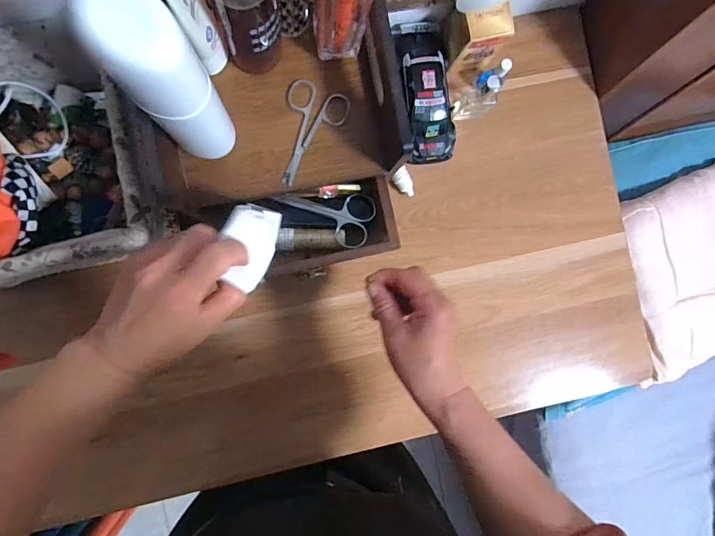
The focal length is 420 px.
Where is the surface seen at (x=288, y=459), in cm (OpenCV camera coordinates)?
(-8.4, 23.4, 50.2)

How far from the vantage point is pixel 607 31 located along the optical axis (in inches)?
20.31

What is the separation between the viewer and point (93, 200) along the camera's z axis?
43.2 centimetres

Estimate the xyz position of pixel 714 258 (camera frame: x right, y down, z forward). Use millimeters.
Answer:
(586, -16, 711)

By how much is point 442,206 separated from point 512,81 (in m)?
0.182

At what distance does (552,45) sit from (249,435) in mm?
619

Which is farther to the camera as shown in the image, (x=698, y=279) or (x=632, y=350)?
(x=698, y=279)

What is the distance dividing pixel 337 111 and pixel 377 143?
4.2cm

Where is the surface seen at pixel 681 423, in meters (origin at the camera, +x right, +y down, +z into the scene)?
(0.665, 0.321, 0.886)

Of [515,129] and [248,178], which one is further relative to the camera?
[515,129]

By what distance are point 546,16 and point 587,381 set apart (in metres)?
0.469

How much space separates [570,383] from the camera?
54.3 cm

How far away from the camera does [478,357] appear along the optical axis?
51.7 centimetres

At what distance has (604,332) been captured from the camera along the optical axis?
55.2 centimetres

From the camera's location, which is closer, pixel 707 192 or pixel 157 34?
pixel 157 34

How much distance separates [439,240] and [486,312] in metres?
0.108

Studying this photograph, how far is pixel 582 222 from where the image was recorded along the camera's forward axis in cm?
54.2

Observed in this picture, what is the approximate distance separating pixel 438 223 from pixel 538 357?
0.215 meters

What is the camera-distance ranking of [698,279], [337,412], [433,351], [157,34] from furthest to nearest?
1. [698,279]
2. [337,412]
3. [433,351]
4. [157,34]

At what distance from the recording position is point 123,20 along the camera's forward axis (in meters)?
0.172

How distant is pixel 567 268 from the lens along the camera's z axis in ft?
1.783

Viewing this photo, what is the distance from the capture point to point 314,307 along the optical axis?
1.645ft

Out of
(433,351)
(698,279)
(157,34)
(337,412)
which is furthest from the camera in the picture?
(698,279)
